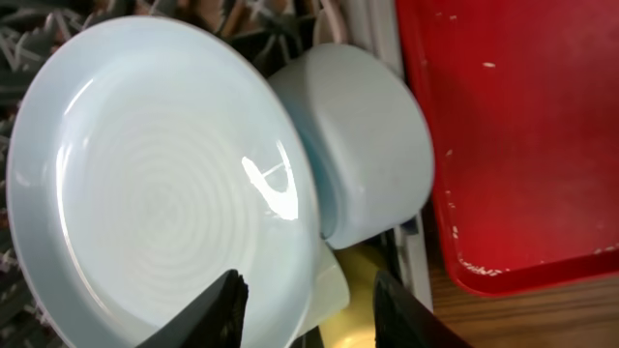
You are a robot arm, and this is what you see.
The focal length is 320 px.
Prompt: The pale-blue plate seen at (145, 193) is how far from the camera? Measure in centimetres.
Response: approximately 17.8 cm

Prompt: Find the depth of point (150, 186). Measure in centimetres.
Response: approximately 17.6 cm

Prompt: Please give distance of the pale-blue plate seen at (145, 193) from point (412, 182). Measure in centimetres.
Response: approximately 14.5 cm

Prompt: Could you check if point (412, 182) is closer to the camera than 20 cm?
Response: yes

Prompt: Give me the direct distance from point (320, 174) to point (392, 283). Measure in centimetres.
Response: approximately 7.2 cm

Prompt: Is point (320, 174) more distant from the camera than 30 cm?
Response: no

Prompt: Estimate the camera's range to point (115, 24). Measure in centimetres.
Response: approximately 13.6 cm

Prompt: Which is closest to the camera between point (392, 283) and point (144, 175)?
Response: point (392, 283)

